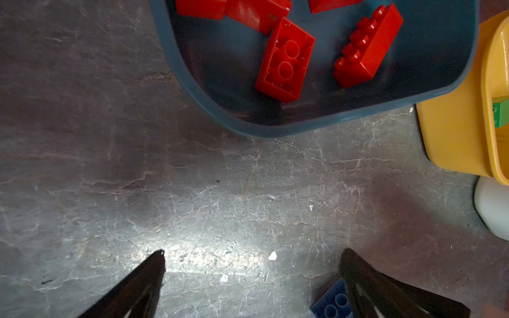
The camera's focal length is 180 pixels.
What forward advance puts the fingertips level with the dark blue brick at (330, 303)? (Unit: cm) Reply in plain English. Depth-wise, along the approach, the dark blue brick at (330, 303) lies in front of the fingers by 4.4 centimetres.
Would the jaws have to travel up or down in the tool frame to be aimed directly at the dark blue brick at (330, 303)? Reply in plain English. To aim directly at the dark blue brick at (330, 303), the end effector must shift, in its own frame, down.
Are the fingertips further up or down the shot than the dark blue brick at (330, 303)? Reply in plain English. In the shot, the fingertips appear further up.
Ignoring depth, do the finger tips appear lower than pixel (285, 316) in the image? No.
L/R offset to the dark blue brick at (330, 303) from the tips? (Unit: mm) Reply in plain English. The side offset from the fingertips to the dark blue brick at (330, 303) works out to 85 millimetres right.
